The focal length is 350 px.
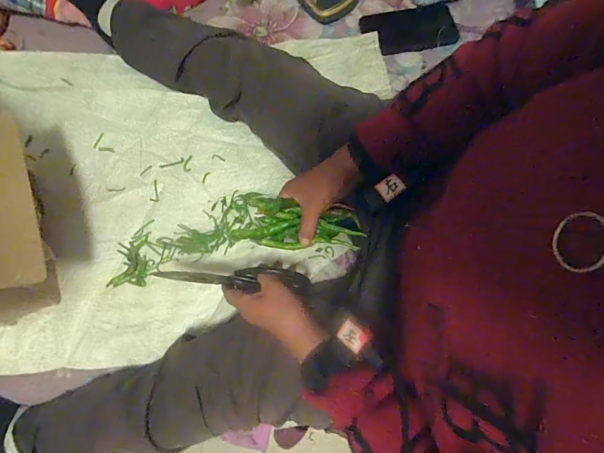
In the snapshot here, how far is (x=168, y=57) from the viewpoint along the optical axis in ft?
1.848

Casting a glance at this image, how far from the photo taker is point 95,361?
51.3cm

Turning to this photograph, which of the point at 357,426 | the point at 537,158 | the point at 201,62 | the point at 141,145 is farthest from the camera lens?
the point at 141,145

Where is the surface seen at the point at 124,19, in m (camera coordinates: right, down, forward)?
(-0.281, -0.328, 0.548)

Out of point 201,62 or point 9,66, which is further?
point 9,66

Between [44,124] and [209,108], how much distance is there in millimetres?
277

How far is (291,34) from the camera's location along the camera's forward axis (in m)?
0.621

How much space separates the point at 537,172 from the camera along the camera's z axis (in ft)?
0.981

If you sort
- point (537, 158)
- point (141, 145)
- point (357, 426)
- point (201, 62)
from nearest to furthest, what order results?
point (537, 158), point (357, 426), point (201, 62), point (141, 145)

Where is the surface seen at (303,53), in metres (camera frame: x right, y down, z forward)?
(0.003, -0.288, 0.575)

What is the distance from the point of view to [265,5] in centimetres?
63.7

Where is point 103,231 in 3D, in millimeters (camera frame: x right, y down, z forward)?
(-316, 8, 549)

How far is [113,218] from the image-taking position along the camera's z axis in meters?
0.554

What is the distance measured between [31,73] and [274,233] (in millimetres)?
539

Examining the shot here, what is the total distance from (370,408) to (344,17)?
24.18 inches

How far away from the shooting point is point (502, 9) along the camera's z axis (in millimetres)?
622

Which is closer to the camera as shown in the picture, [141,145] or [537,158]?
[537,158]

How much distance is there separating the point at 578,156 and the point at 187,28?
540 millimetres

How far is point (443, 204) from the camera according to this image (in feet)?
1.198

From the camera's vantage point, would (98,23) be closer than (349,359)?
No

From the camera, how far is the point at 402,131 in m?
0.370

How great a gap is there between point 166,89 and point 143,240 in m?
0.256

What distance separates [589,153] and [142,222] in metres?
0.559
